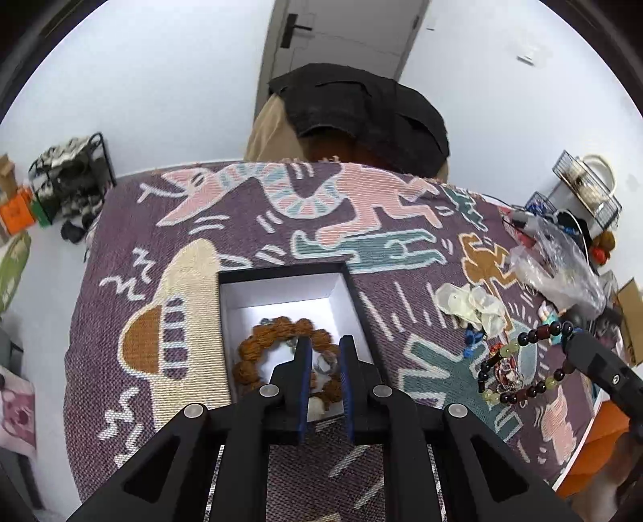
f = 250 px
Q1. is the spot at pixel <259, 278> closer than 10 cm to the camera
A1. no

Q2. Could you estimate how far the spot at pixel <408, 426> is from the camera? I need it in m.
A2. 0.060 m

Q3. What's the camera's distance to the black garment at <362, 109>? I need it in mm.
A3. 459 mm

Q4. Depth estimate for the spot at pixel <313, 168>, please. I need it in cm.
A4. 34.1 cm

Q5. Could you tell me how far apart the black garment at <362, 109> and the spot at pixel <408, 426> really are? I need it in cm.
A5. 58.9 cm

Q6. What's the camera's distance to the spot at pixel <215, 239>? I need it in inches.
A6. 10.2 in

